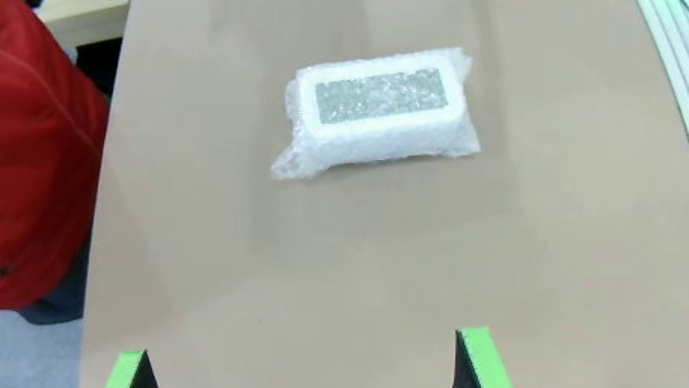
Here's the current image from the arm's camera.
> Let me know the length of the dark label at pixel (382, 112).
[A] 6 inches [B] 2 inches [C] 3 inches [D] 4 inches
[D] 4 inches
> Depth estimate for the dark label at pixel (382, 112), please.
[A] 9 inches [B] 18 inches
[B] 18 inches
